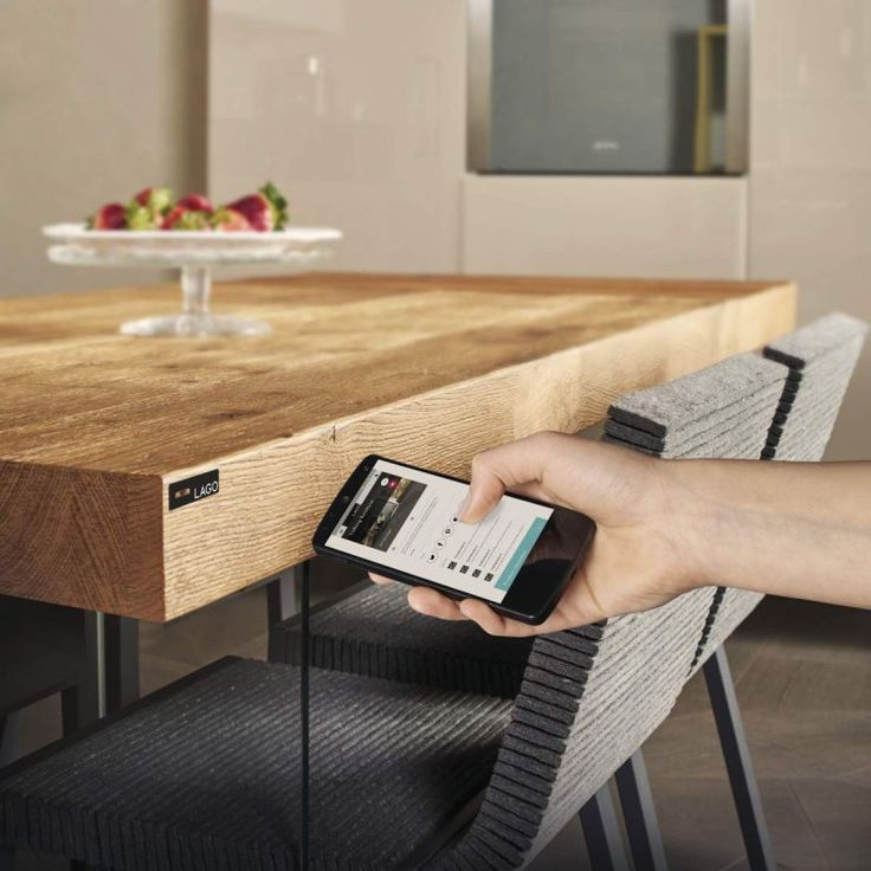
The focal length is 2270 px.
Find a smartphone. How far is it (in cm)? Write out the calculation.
Position in the image: (455, 548)
Edges: (329, 508), (575, 567)
Span in the image = √((575 − 329)² + (567 − 508)²) = 253 px
Physical span ≈ 14.8 cm
Distance = focal length × physical span / span in the image = 2270 × 14.8 / 253 = 132.8 cm
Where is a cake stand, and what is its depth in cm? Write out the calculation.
Position in the image: (189, 266)
Edges: (50, 259), (329, 255)
Span in the image = √((329 − 50)² + (259 − 255)²) = 279 px
Physical span ≈ 23.8 cm
Distance = focal length × physical span / span in the image = 2270 × 23.8 / 279 = 193.6 cm
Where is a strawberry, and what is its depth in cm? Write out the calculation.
Position in the image: (263, 208)
Edges: (227, 205), (286, 212)
Span in the image = √((286 − 227)² + (212 − 205)²) = 59 px
Physical span ≈ 5.3 cm
Distance = focal length × physical span / span in the image = 2270 × 5.3 / 59 = 203.9 cm
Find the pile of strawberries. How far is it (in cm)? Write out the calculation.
Position in the image: (193, 212)
Edges: (86, 221), (285, 210)
Span in the image = √((285 − 86)² + (221 − 210)²) = 199 px
Physical span ≈ 17.3 cm
Distance = focal length × physical span / span in the image = 2270 × 17.3 / 199 = 197.3 cm
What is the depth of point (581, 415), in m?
1.77
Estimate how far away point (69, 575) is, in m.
1.26
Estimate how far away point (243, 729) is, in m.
1.57
